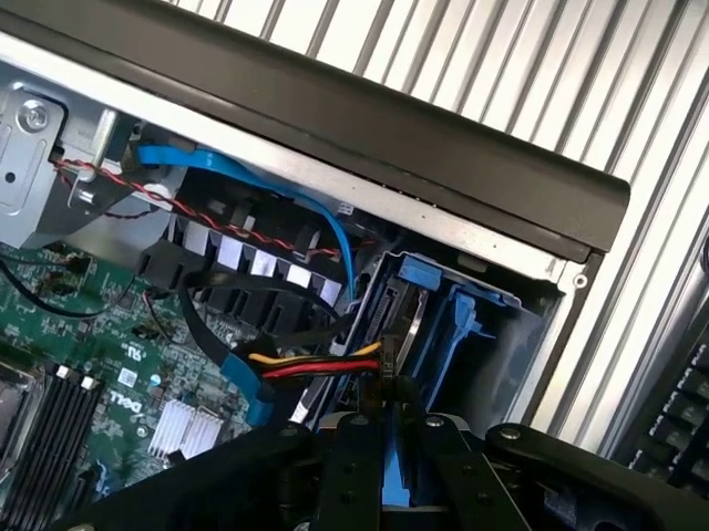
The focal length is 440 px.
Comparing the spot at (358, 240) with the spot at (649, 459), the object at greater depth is the spot at (649, 459).
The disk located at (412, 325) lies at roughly 19 cm from the camera.
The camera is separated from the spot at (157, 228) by 34 cm.
